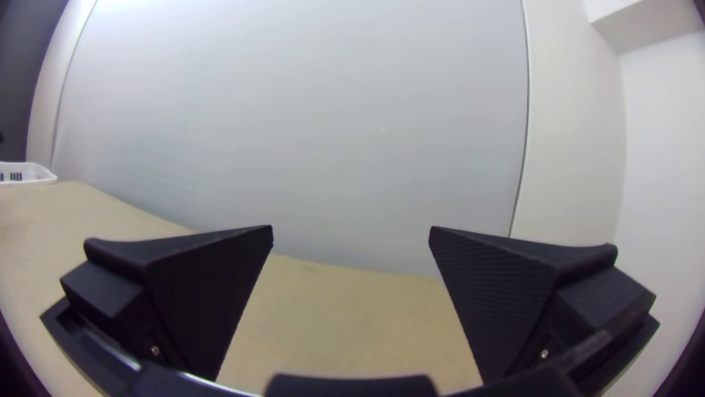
Prompt: How far away from the viewer does point (541, 120) sit? Tell me briefly.
Response: The distance between the lens and point (541, 120) is 67.8 cm.

Prompt: I need to know which is nearer the camera, point (170, 220) or point (413, 373). Use a full sentence.
Response: Between point (170, 220) and point (413, 373), the one closer to the camera is point (413, 373).

Prompt: Which has the larger depth value, point (494, 190) or point (453, 315)? Use a full sentence.
Response: When point (494, 190) and point (453, 315) are compared by camera distance, the farther is point (494, 190).

Prompt: Where along the depth axis is point (354, 259), counting from the camera? Use a full sentence.
Response: The distance from the camera to point (354, 259) comes out to 61.0 cm.

Prompt: Is point (251, 140) nearer than 130 cm to the camera or not?
Response: Yes

